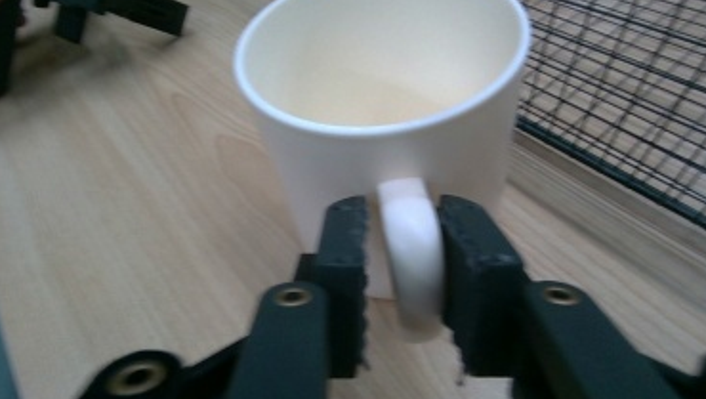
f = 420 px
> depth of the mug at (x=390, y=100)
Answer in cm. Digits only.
16.5
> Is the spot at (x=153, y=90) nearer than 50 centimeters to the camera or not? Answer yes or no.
yes
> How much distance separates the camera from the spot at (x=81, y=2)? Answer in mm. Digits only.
253
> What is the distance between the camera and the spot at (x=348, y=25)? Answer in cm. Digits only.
14.7
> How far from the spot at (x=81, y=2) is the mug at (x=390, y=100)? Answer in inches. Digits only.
8.4
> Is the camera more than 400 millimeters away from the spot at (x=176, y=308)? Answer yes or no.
no
